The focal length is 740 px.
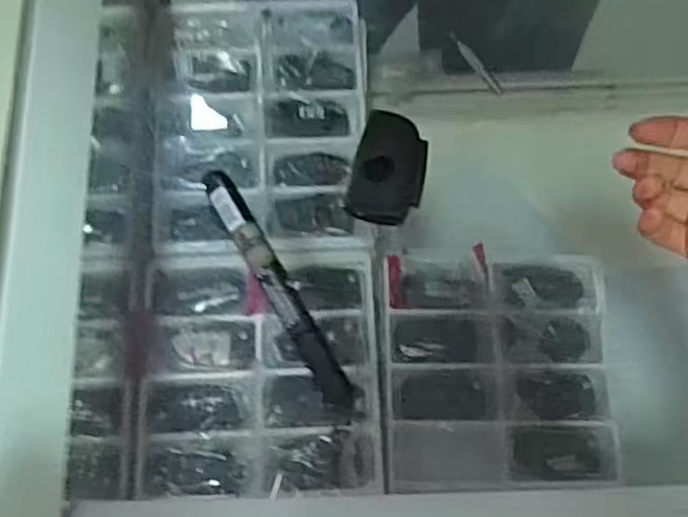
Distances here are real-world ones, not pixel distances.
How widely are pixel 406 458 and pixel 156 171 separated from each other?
0.972ft

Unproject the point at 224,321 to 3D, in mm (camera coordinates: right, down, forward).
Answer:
(-90, 49, 555)

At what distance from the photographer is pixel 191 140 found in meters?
0.615

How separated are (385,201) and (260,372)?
0.188 meters

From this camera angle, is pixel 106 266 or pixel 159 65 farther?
pixel 159 65

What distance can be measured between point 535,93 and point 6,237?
1.961 feet

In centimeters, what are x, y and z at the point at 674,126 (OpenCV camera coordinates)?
(17.0, -6.6, 40.1)

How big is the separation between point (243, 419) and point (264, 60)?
0.997ft

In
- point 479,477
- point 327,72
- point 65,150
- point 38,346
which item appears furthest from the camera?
point 327,72

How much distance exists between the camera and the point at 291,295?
378 mm

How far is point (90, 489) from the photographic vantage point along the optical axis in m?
0.493

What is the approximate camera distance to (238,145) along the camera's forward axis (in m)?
0.620

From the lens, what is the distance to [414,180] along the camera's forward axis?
0.407 m

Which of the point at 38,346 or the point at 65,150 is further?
the point at 65,150

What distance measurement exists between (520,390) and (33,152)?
0.366m

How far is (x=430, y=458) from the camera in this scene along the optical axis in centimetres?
52.9

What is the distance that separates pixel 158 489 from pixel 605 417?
0.333m

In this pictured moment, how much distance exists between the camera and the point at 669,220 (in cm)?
39.0

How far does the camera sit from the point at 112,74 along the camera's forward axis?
640 millimetres

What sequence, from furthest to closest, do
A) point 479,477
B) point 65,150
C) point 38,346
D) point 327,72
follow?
point 327,72, point 479,477, point 65,150, point 38,346

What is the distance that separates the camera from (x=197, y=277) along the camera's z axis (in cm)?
56.8

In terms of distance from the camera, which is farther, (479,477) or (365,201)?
(479,477)

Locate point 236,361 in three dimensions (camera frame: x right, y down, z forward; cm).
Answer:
(-7.9, 7.7, 54.2)
